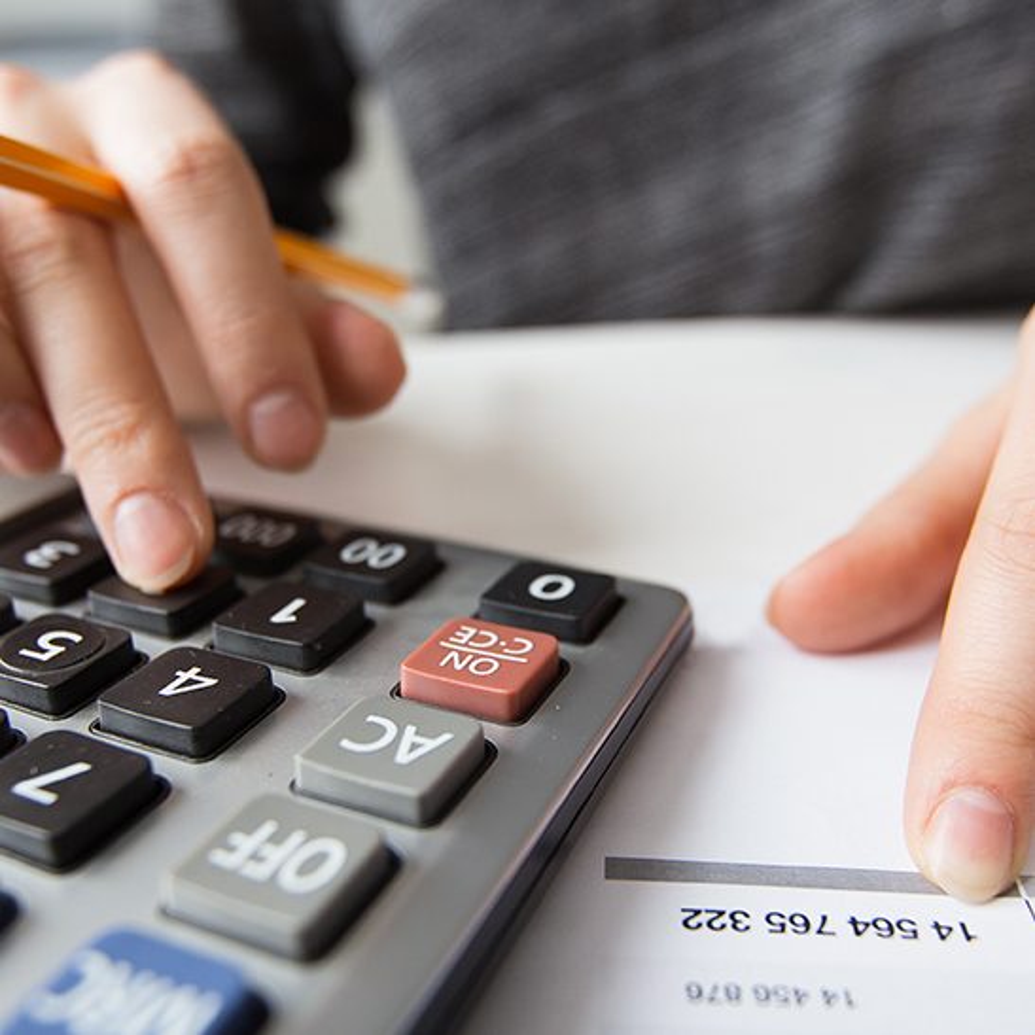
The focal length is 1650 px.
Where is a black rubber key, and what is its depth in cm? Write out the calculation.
Pixel: (188, 701)
Endpoints: (101, 714), (275, 689)
Apparent span = √((275 − 101)² + (714 − 689)²) = 176 px
Physical span ≈ 2.0 cm
Distance = focal length × physical span ÷ apparent span = 1650 × 2.0 ÷ 176 = 18.8 cm
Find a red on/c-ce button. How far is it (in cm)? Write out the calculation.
Pixel: (481, 668)
Endpoints: (402, 672), (559, 666)
Apparent span = √((559 − 402)² + (672 − 666)²) = 157 px
Physical span ≈ 1.8 cm
Distance = focal length × physical span ÷ apparent span = 1650 × 1.8 ÷ 157 = 18.9 cm
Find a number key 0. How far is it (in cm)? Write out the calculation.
Pixel: (551, 600)
Endpoints: (483, 596), (617, 604)
Apparent span = √((617 − 483)² + (604 − 596)²) = 134 px
Physical span ≈ 1.7 cm
Distance = focal length × physical span ÷ apparent span = 1650 × 1.7 ÷ 134 = 20.9 cm
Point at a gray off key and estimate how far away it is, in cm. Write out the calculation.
Pixel: (280, 877)
Endpoints: (163, 895), (388, 858)
Apparent span = √((388 − 163)² + (895 − 858)²) = 228 px
Physical span ≈ 2.2 cm
Distance = focal length × physical span ÷ apparent span = 1650 × 2.2 ÷ 228 = 15.9 cm
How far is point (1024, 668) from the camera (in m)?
0.187
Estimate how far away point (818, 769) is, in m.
0.192
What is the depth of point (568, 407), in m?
0.302
